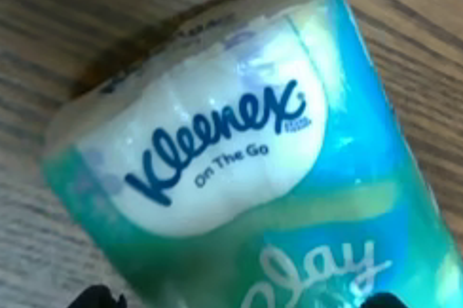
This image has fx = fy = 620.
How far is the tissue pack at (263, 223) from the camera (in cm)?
9.4
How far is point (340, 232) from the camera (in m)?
0.09
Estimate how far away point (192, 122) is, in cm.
8.6
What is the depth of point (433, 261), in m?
0.10
